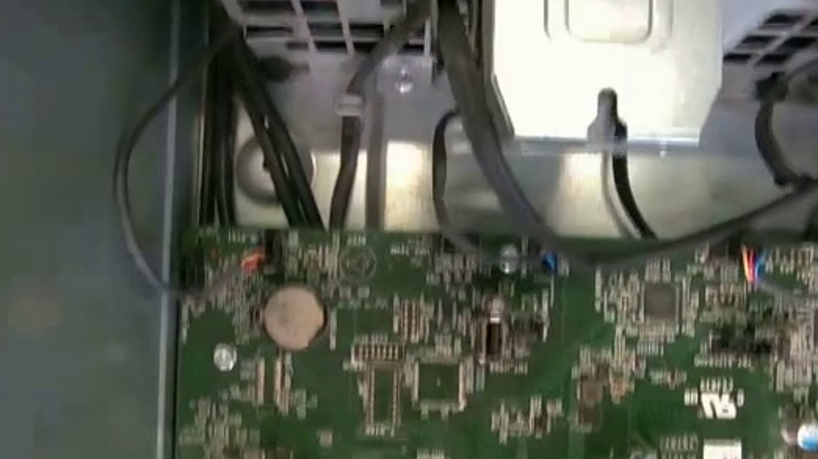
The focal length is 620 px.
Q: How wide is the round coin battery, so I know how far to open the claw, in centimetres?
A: Roughly 2.1 centimeters.
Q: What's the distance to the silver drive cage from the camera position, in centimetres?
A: Roughly 12.9 centimeters.
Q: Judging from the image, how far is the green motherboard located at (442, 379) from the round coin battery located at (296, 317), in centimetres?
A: Roughly 5.3 centimeters.
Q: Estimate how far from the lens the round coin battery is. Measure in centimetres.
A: Roughly 20.5 centimeters.
